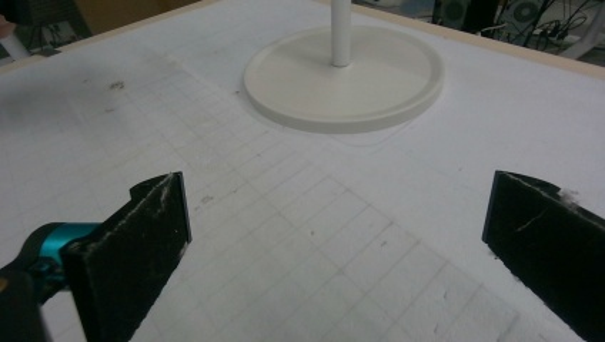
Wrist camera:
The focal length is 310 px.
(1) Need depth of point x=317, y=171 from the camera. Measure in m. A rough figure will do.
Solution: 0.24 metres, roughly.
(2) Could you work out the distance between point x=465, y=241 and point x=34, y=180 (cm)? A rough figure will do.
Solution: Around 33 centimetres, point to point.
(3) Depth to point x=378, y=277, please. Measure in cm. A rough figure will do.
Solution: Close to 17 centimetres.
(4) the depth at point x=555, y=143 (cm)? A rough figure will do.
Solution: Approximately 23 centimetres.
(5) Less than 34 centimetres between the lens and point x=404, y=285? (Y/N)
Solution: Y
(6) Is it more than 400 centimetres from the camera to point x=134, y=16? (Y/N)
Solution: N
